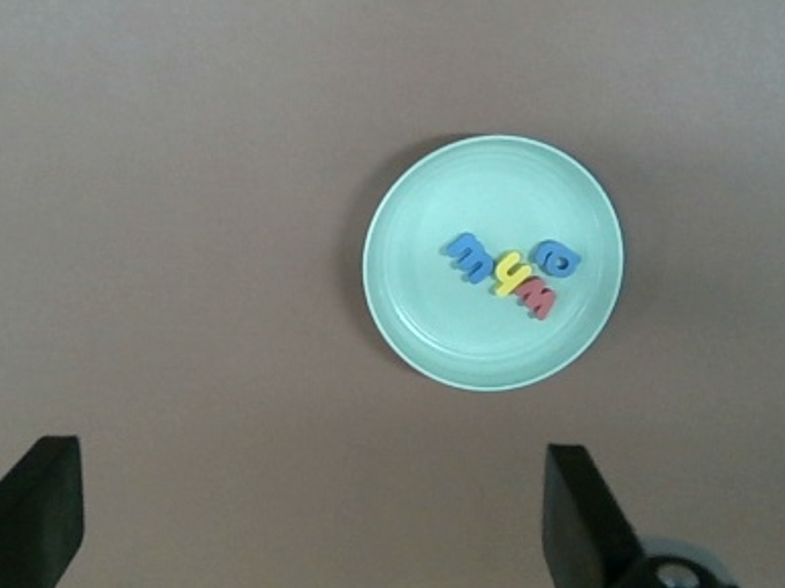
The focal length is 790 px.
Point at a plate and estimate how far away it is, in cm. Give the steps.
Position in the image: (510, 191)
Edges: (364, 263), (621, 263)
Apparent size = 621 - 364 = 257 px
Physical size ~ 19.9 cm
Depth = focal length * physical size / apparent size = 790 * 19.9 / 257 = 61.2 cm
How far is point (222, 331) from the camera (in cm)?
61.8
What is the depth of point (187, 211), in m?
0.602
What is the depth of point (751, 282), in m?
0.638
